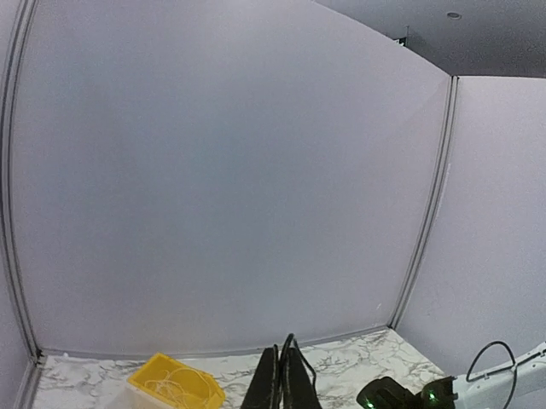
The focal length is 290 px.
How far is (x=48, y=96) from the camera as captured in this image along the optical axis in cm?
41.7

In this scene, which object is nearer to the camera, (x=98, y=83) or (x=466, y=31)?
(x=98, y=83)

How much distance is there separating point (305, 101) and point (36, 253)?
71.4cm

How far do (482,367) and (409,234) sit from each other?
515 mm

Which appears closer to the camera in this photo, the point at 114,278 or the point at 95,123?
the point at 95,123

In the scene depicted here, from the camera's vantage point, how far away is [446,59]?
7.881ft

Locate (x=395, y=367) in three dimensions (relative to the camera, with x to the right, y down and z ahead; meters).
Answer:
(0.356, 0.480, 0.738)

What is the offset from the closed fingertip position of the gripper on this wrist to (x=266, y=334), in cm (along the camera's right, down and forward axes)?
(-3.5, 30.5, 68.5)

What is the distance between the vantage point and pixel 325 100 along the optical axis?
652mm

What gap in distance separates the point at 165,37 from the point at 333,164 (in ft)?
1.61

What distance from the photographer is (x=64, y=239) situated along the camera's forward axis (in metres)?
0.50

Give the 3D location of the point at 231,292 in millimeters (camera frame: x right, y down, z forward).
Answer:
(-117, 207, 696)

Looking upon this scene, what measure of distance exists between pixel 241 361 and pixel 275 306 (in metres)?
0.18

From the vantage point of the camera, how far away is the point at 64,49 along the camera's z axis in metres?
0.40

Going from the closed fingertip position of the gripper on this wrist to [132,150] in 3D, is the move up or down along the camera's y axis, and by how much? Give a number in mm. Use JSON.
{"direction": "up", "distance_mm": 173}

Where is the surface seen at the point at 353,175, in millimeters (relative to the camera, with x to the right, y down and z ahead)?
(200, -91, 744)

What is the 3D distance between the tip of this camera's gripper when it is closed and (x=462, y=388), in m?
0.43

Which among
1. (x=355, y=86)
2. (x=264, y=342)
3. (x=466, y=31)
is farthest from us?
(x=466, y=31)

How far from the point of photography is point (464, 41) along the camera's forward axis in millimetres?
1965

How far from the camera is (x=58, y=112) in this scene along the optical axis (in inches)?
17.16

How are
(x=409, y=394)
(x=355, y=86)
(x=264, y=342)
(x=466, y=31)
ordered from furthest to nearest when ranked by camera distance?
(x=466, y=31) > (x=264, y=342) > (x=355, y=86) > (x=409, y=394)

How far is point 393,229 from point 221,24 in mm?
751

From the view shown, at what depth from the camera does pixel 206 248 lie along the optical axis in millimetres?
639

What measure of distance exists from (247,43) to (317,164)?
1.084ft

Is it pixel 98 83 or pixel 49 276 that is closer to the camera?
pixel 98 83

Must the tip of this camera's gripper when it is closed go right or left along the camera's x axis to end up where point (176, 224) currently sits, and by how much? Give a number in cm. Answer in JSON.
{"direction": "left", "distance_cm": 22.2}

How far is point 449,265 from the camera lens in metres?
0.83
